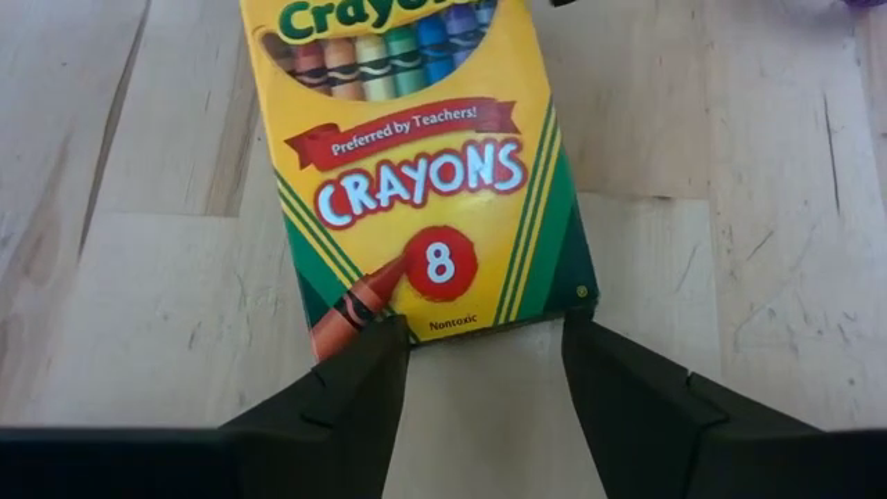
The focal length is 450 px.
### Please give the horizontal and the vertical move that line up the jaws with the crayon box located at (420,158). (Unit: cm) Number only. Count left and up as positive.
[2, 4]

